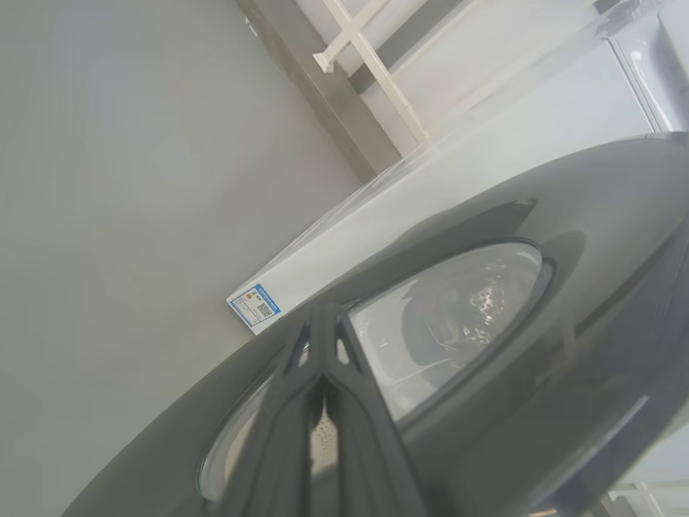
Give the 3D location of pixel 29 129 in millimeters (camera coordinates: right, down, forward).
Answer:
(-580, -240, 656)

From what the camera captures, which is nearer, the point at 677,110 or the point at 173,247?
the point at 677,110

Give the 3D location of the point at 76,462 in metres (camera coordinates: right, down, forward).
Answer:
(-0.371, 0.283, 0.477)

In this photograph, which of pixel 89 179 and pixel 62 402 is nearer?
pixel 62 402

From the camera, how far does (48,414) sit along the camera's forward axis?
0.48 meters

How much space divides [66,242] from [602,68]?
78.3 centimetres

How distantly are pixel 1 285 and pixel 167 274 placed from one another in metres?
0.26

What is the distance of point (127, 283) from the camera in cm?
65.7

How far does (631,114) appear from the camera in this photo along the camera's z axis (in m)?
0.36

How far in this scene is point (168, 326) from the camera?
67.4 centimetres

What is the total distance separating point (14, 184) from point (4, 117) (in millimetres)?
143

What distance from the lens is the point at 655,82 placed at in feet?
1.13

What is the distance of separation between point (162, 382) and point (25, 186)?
0.41m

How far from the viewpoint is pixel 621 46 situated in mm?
339

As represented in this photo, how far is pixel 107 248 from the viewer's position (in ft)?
2.17

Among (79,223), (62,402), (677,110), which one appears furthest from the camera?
(79,223)

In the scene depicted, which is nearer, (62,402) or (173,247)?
(62,402)

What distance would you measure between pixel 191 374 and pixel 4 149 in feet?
1.67

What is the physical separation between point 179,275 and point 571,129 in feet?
2.27

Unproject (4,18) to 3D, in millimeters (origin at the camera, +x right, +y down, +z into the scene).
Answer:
(-690, -492, 712)

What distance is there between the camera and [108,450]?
1.686 feet

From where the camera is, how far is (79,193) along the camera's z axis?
0.67 metres

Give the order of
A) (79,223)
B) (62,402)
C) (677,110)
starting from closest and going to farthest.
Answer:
1. (677,110)
2. (62,402)
3. (79,223)
